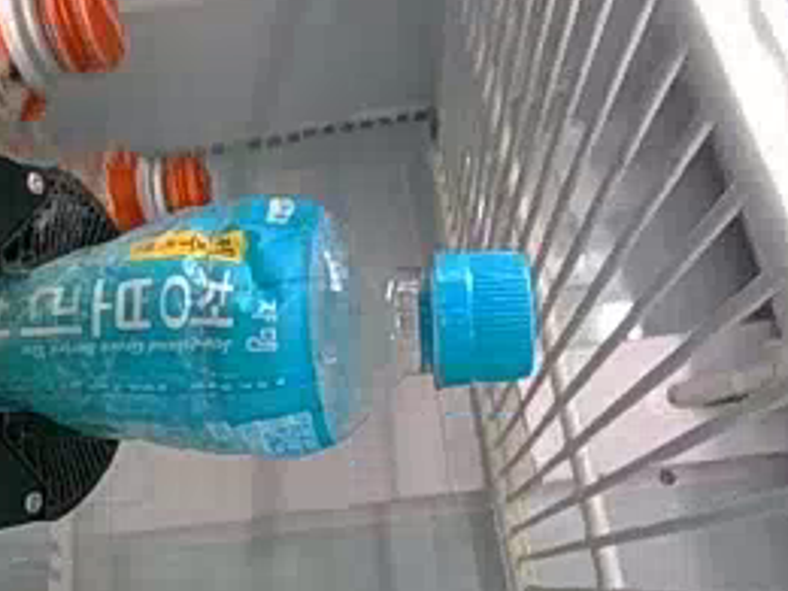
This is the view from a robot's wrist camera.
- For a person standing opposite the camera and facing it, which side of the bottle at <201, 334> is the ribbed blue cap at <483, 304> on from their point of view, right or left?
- left
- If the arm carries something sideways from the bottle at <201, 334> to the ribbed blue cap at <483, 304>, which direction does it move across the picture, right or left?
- right
